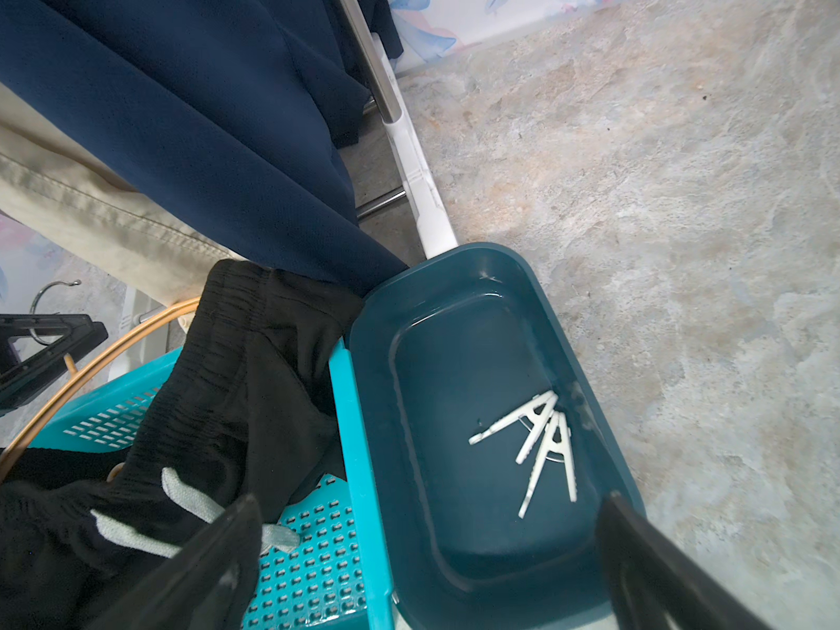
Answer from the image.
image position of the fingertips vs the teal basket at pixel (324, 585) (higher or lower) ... higher
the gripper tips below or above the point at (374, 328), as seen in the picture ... below
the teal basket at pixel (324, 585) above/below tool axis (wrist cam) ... down: 23.6 centimetres
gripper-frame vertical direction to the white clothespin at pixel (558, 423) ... down
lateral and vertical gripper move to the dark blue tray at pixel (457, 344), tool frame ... right: 1.6 centimetres, down: 8.6 centimetres
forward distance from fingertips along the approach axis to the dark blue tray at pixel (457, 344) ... 22.7 centimetres
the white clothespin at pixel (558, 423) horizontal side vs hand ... right
